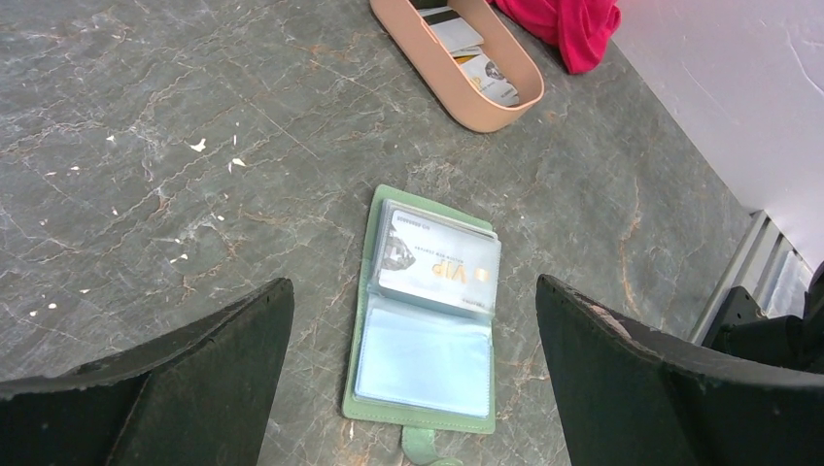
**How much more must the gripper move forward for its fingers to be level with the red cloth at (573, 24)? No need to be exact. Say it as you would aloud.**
Forty centimetres.

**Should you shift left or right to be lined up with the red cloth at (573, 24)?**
Right.

